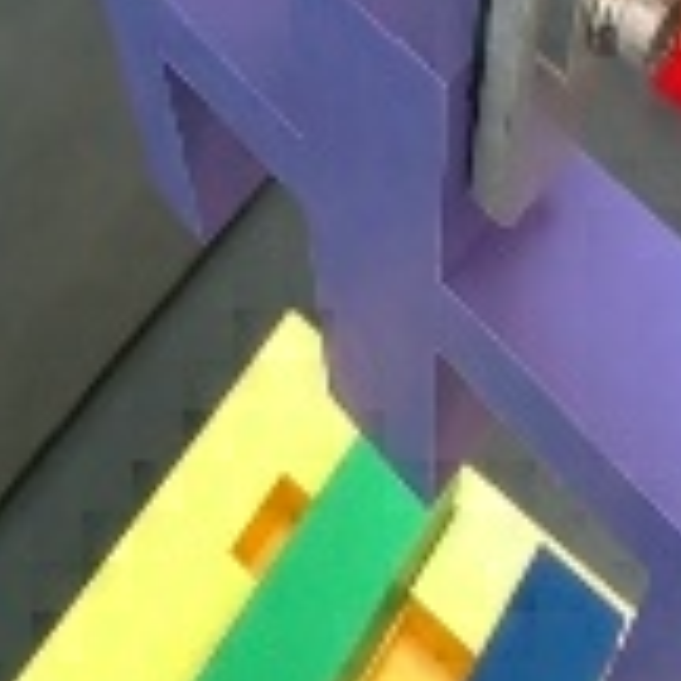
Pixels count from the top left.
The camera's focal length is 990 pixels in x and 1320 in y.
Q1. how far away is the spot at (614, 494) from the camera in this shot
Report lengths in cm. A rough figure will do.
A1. 15

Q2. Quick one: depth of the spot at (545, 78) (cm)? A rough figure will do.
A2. 13

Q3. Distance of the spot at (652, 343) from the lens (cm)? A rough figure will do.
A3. 16

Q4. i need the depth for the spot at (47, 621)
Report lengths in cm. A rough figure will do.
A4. 43

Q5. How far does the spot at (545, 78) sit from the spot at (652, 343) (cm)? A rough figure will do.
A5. 4

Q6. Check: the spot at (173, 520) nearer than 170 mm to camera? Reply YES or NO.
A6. NO.

